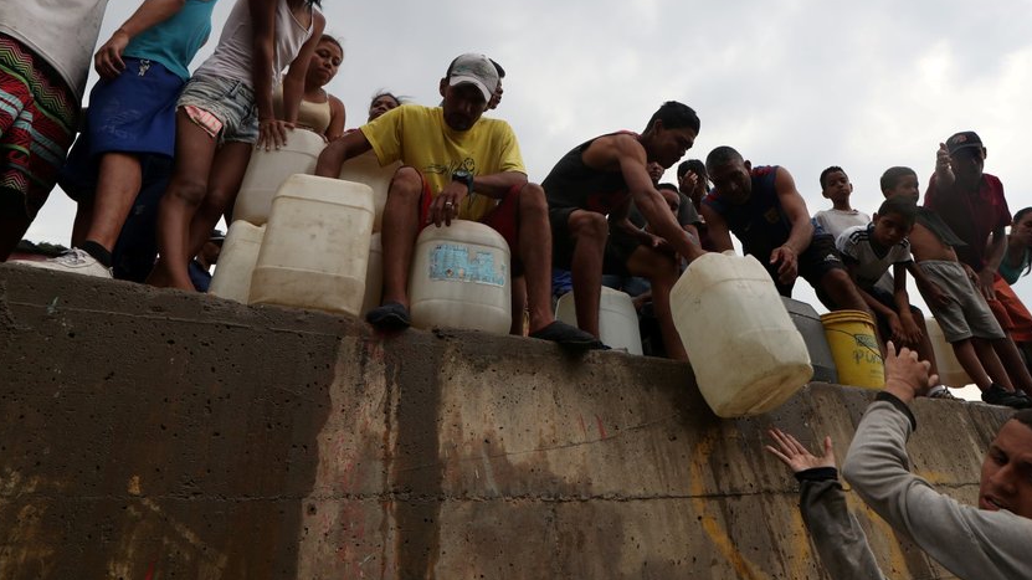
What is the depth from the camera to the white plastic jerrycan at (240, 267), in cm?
265.4
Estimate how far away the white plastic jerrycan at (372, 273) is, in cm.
271.7
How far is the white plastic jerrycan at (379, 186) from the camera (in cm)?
327.1
